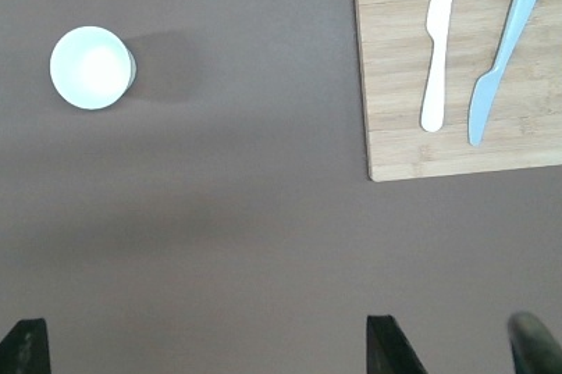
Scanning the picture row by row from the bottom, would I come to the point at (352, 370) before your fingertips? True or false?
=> true
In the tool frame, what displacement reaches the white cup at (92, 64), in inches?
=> left by 5.1 in, then up by 3.1 in, then forward by 14.4 in
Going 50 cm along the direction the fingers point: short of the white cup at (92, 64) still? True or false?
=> false
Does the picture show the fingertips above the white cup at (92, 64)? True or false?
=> false
